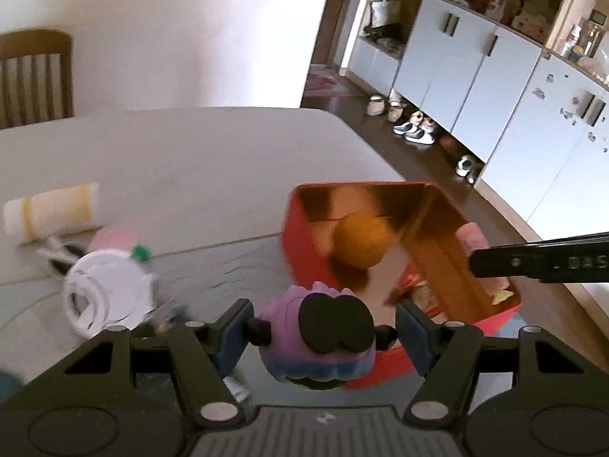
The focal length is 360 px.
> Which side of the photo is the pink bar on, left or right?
right
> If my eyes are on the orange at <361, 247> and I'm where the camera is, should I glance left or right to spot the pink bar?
right
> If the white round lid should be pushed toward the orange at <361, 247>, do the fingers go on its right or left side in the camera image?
left
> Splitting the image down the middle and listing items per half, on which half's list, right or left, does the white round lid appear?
left
